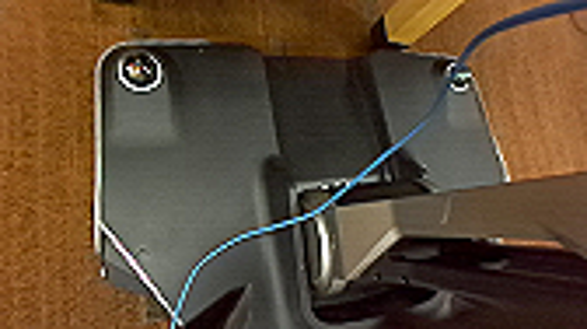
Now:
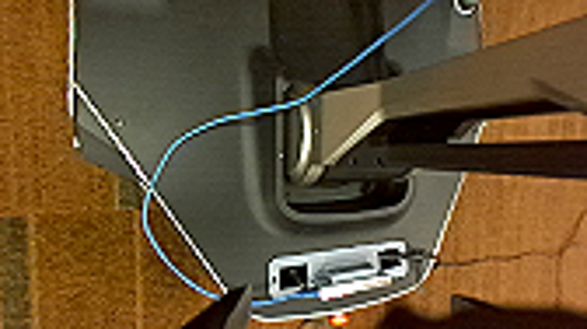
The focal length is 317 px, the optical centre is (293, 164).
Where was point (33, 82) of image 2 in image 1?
[64, 206]
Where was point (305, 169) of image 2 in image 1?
[329, 280]
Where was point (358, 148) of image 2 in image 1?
[378, 263]
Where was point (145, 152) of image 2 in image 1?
[168, 282]
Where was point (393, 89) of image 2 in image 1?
[404, 209]
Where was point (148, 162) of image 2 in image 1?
[171, 293]
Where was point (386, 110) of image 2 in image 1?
[399, 229]
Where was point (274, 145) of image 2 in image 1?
[294, 257]
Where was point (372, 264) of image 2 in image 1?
out of view
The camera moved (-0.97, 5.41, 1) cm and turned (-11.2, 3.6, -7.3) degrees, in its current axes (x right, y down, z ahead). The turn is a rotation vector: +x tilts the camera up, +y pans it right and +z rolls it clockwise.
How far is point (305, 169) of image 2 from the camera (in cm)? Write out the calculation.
Same point in image 1: (329, 280)
Lens distortion: small
Corrected for the turn = (329, 280) rotated by (11.2, -3.6, 7.3) degrees = (297, 216)
Parallax in y = 216 − 169 = 47 px
Pixels from centre = 216 − 164 = 52 px
Depth = (focal length × move down − pixels from centre × move ahead) / parallax = (317 × 5.41 − 52 × 1) / 47 = (1714.97 − 52) / 47 = 1662.97 / 47 = 35.4 cm
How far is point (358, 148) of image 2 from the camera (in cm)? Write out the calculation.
Same point in image 1: (378, 263)
Lens distortion: small
Corrected for the turn = (378, 263) rotated by (11.2, -3.6, 7.3) degrees = (345, 205)
Parallax in y = 205 − 148 = 57 px
Pixels from centre = 205 − 164 = 41 px
Depth = (focal length × move down − pixels from centre × move ahead) / parallax = (317 × 5.41 − 41 × 1) / 57 = (1714.97 − 41) / 57 = 1673.97 / 57 = 29.4 cm
